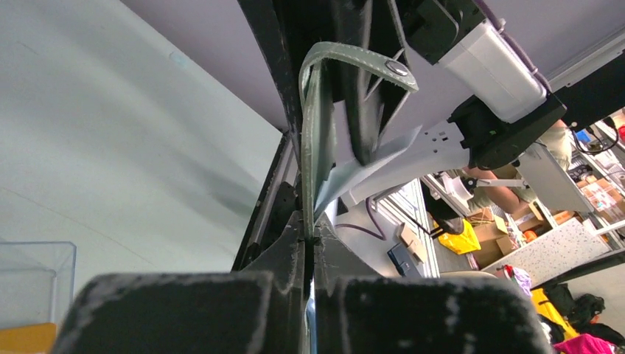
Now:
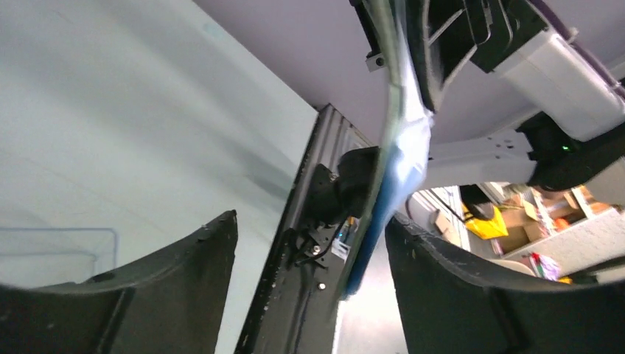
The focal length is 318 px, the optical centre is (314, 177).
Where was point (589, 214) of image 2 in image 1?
[554, 225]
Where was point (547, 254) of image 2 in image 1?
[519, 266]
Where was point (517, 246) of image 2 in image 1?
[491, 260]
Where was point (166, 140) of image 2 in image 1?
[130, 161]
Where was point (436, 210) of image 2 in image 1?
[402, 223]
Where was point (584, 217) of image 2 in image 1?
[551, 228]
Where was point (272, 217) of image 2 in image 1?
[235, 233]
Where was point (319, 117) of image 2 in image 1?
[284, 138]
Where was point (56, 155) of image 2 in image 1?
[16, 176]
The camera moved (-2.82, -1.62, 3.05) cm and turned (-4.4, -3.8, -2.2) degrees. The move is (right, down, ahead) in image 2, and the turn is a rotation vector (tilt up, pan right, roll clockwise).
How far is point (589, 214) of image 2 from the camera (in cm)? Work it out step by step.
Match in image 1: (554, 225)
Lens distortion: small
Corrected for the turn = (554, 225) rotated by (4.4, 3.8, 2.2) degrees = (585, 212)
Parallax in x = 585 − 589 = -4 px, too small to triangulate
Estimated depth ≈ 320.0 cm
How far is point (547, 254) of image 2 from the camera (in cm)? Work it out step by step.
Match in image 1: (519, 266)
Lens distortion: small
Corrected for the turn = (519, 266) rotated by (4.4, 3.8, 2.2) degrees = (542, 252)
Parallax in x = 542 − 547 = -5 px, too small to triangulate
Estimated depth ≈ 327.4 cm
